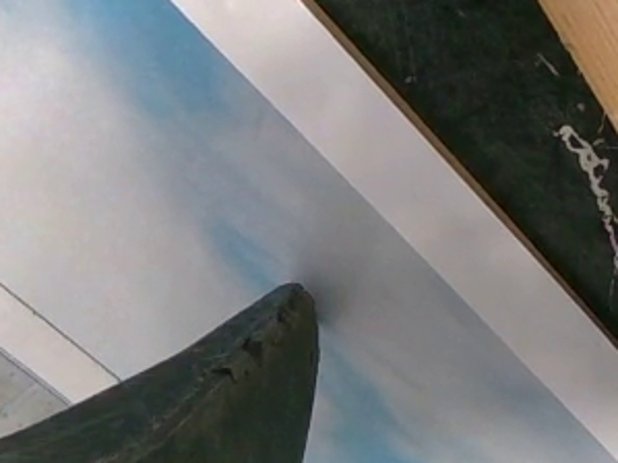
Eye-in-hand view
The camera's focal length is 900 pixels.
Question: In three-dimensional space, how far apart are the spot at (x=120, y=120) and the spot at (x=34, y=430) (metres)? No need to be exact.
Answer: 0.06

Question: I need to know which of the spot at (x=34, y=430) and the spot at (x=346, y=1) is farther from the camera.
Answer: spot at (x=346, y=1)

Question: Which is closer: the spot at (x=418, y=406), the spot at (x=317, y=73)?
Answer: spot at (x=317, y=73)

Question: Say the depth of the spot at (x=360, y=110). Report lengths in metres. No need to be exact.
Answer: 0.13

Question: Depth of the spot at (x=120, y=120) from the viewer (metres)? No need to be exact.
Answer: 0.14

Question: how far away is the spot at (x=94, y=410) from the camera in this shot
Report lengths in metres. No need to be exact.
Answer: 0.10

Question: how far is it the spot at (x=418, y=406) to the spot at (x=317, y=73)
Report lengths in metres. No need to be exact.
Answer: 0.06

